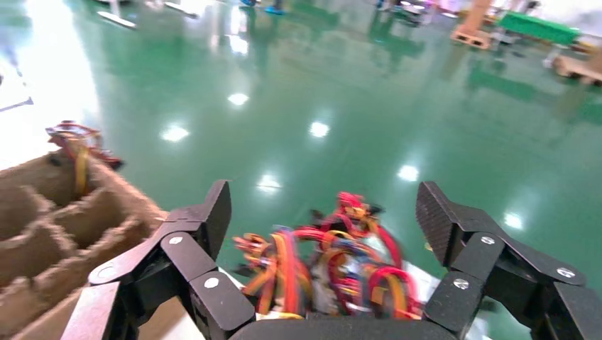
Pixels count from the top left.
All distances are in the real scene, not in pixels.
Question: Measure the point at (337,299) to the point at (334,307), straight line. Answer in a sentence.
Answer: Measured point to point, the point at (337,299) and the point at (334,307) are 0.3 inches apart.

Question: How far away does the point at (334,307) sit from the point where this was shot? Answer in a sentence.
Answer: The point at (334,307) has a depth from the camera of 11.3 inches.

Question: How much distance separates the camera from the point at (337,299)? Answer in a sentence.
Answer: The camera sees the point at (337,299) at a depth of 11.3 inches.

